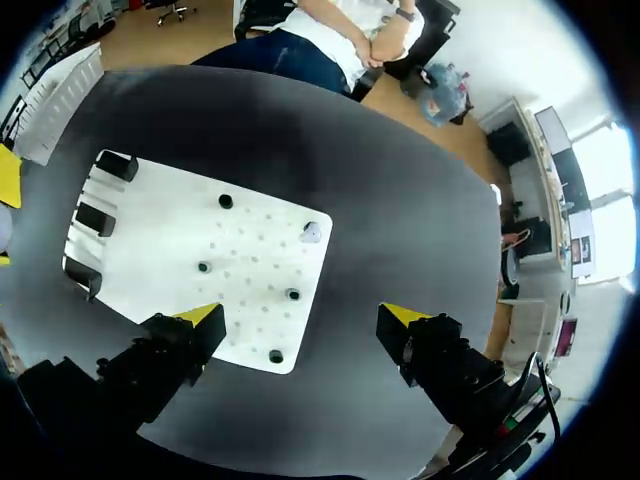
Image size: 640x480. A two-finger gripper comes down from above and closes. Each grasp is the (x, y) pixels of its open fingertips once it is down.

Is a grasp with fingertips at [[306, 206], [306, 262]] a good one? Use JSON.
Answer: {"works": true}

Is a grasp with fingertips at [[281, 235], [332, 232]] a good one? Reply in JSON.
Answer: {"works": true}

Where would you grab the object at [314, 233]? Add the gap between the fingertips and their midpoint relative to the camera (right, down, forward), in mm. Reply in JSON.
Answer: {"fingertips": [[288, 233], [326, 234]], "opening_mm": 35, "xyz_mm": [0, 1, 189]}

